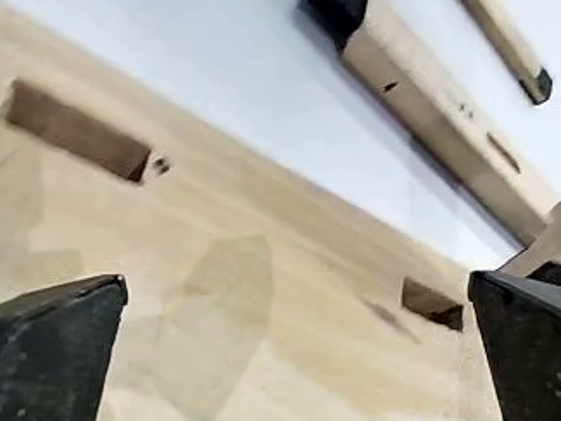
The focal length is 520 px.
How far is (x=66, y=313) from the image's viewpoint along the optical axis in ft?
0.250

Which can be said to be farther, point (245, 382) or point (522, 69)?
point (522, 69)

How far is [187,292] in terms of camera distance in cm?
14.5

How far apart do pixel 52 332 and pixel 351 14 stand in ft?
0.681

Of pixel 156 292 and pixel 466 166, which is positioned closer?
pixel 156 292

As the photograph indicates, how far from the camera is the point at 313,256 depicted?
0.580ft

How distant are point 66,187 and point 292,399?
0.288 feet

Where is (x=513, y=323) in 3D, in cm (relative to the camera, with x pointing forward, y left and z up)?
(8.3, -3.8, -1.8)

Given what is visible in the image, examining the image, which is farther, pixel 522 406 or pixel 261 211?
pixel 261 211

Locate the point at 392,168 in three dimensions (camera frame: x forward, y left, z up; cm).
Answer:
(25.1, -5.3, 2.0)

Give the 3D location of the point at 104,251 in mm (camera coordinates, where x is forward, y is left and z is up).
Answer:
(136, 46, -11)

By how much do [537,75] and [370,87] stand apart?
17.6 centimetres

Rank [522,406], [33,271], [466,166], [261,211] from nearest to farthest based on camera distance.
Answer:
1. [522,406]
2. [33,271]
3. [261,211]
4. [466,166]

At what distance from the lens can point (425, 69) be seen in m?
0.257

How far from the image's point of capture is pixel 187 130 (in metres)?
0.165

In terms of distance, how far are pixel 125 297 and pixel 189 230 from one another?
0.053m

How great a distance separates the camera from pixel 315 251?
0.585 feet

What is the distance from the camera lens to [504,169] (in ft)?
0.881

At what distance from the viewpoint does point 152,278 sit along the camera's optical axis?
0.462 feet

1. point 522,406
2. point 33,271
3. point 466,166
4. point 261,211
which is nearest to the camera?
point 522,406

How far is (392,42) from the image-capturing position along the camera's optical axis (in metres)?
0.249

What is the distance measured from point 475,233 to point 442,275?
62 mm
